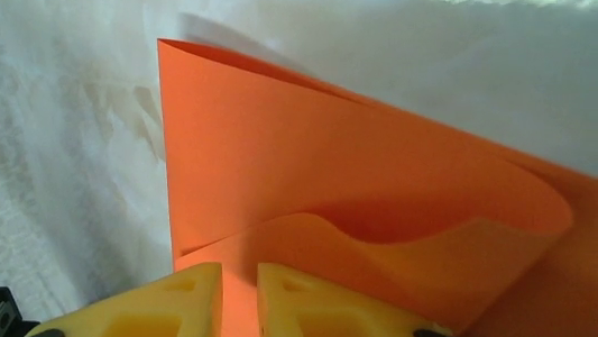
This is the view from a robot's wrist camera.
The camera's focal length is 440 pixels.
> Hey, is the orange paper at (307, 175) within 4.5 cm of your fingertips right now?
Yes.
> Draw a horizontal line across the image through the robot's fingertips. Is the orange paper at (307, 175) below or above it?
Above.
